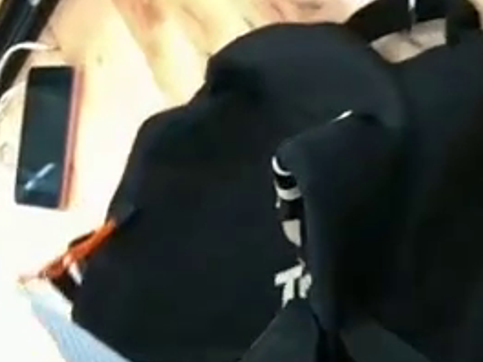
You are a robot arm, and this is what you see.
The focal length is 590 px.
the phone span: 14.4 cm.
